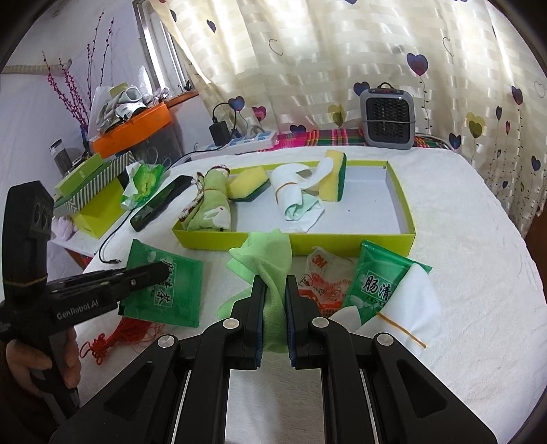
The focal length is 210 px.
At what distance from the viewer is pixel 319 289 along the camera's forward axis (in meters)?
0.170

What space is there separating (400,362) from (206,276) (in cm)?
21.2

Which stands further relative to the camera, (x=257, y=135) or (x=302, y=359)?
(x=257, y=135)

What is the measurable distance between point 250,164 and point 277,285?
0.361m

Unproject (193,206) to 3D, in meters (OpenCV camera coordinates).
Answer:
(-0.096, -0.028, 0.244)

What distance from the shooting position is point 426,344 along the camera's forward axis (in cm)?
11.4

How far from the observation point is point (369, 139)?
0.388 meters

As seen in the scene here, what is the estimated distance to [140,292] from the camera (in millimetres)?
150

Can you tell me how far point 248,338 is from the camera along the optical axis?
7.2 centimetres

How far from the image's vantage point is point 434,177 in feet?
0.861

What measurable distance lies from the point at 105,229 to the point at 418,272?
1.984 ft

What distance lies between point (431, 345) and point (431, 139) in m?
0.536

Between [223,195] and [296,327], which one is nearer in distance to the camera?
[296,327]

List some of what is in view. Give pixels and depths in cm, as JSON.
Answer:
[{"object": "white banded roll", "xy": [291, 191], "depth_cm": 24.0}, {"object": "tied green towel roll", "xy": [210, 208], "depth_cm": 24.6}, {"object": "light green cloth", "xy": [270, 262], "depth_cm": 12.1}, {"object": "small heater", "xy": [387, 116], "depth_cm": 33.7}, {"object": "packet", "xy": [164, 290], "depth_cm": 16.9}, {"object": "white banded cloth", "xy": [410, 307], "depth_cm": 11.8}]

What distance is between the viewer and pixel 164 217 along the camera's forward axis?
13.87 inches

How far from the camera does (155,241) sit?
304 mm

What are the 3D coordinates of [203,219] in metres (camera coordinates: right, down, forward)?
(-0.078, -0.011, 0.232)

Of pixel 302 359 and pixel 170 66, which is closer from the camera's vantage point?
pixel 302 359
